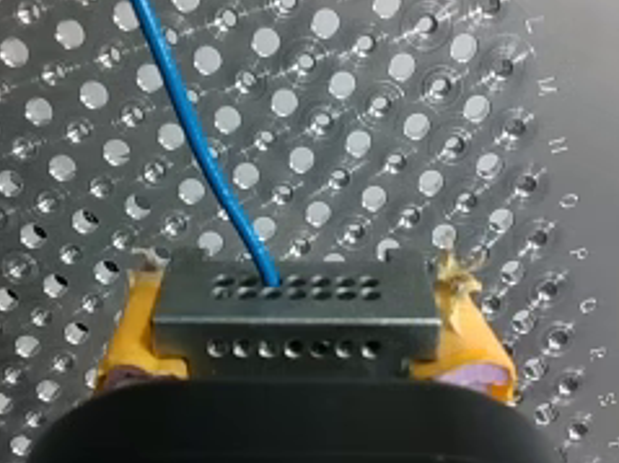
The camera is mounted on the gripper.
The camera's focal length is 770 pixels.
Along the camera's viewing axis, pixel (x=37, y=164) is 27 cm out.
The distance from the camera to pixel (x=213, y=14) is 25 cm.
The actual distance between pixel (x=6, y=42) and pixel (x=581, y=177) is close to 20 cm.
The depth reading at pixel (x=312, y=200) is 27 cm.
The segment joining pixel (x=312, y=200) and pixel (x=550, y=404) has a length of 12 cm.
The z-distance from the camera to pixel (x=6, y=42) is 26 cm.
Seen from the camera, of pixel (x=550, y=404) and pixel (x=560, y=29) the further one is pixel (x=550, y=404).
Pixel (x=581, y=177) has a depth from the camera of 27 cm.
